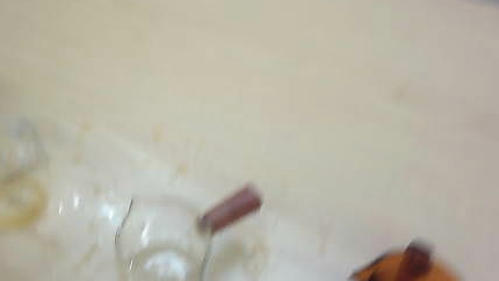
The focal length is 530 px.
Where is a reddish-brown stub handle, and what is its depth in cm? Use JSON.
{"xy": [244, 201], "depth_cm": 34.9}
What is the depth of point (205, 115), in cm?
45.8
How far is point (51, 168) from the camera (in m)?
0.42
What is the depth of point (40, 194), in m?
0.40
